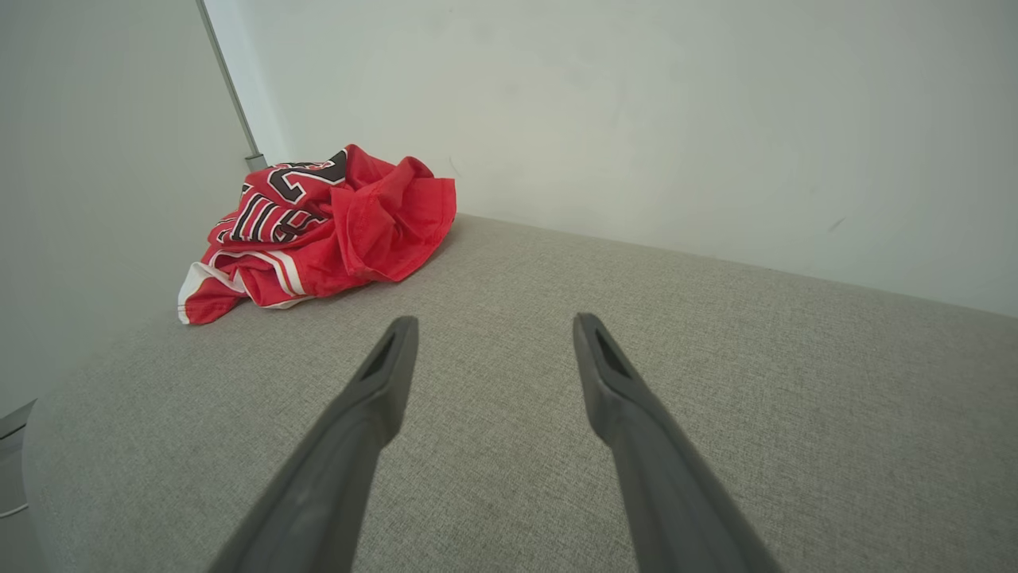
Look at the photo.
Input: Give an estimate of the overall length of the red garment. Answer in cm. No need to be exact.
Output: 25 centimetres.
